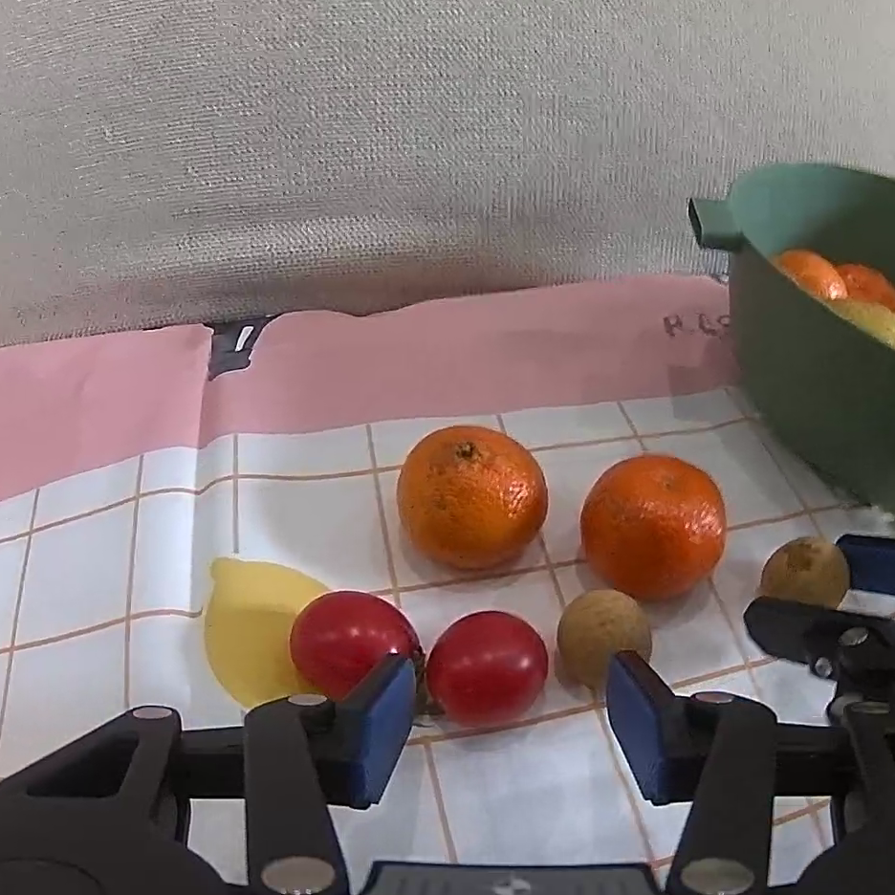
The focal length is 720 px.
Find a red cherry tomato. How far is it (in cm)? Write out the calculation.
Position in the image: (486, 666)
Edge pixels: (480, 612), (495, 723)
Apparent size = √((495 - 480)² + (723 - 612)²) = 112 px
Real size ≈ 3.0 cm
Distance from the camera = focal length × real size / apparent size = 720 × 3.0 / 112 = 19.3 cm
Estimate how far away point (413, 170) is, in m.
0.32
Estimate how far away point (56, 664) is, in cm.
18.5
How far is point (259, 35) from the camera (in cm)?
26.7
